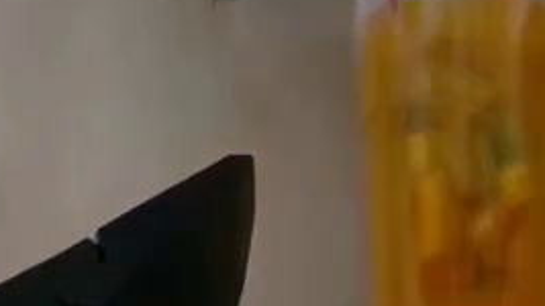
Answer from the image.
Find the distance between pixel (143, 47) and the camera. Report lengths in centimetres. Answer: Roughly 19.6 cm from the viewpoint.
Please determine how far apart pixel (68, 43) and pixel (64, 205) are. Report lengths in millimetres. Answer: Somewhere around 49 mm.
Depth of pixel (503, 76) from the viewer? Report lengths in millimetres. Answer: It's roughly 114 mm from the lens.
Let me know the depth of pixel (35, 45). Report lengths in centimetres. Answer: Maybe 20.9 cm.
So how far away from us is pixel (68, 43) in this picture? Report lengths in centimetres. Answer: Its depth is about 20.5 cm.
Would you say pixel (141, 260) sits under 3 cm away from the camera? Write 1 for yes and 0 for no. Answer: 0
